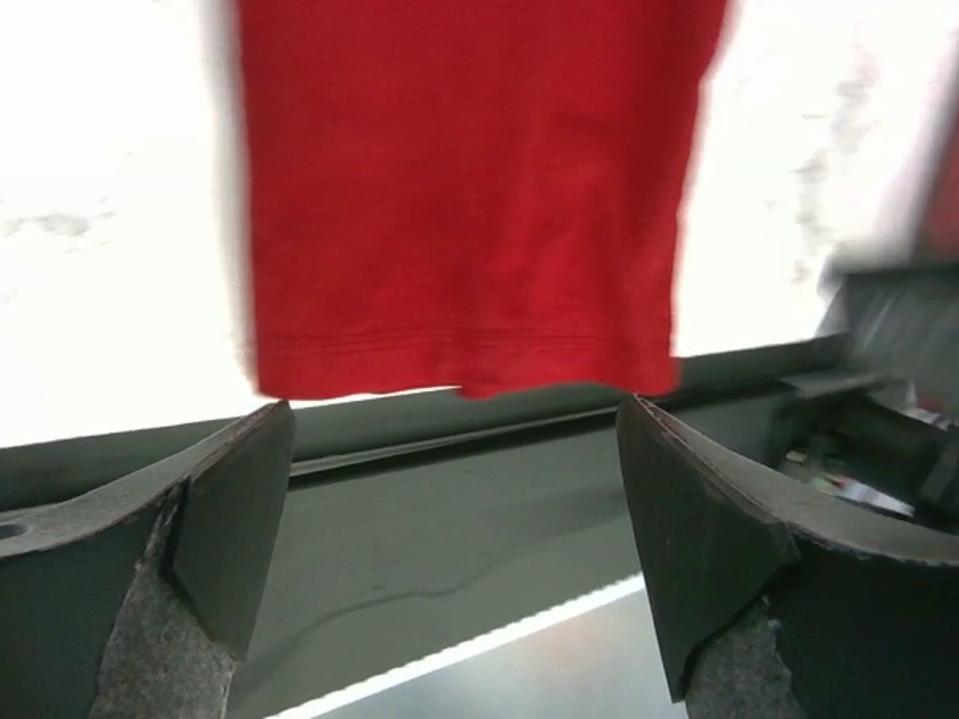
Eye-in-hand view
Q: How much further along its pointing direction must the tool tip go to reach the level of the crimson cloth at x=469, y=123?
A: 13.5cm
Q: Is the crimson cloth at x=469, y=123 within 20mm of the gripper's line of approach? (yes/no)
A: yes
